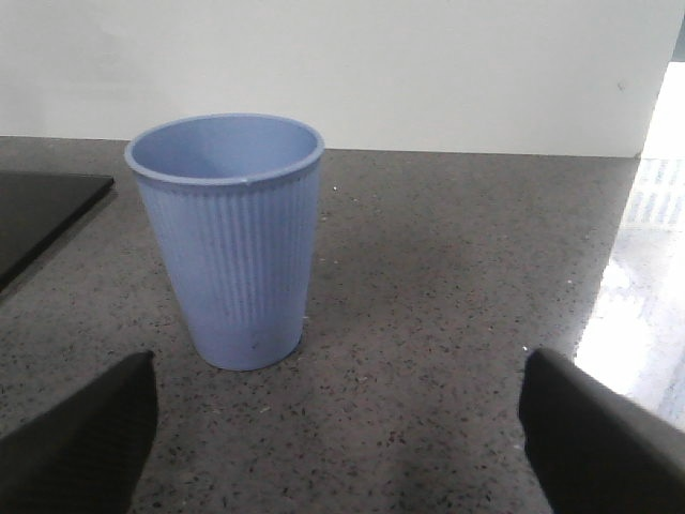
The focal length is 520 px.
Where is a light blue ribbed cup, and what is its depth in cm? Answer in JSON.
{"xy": [229, 181], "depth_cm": 19.6}
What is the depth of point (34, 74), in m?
0.512
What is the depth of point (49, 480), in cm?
6.9
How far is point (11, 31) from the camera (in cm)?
49.2
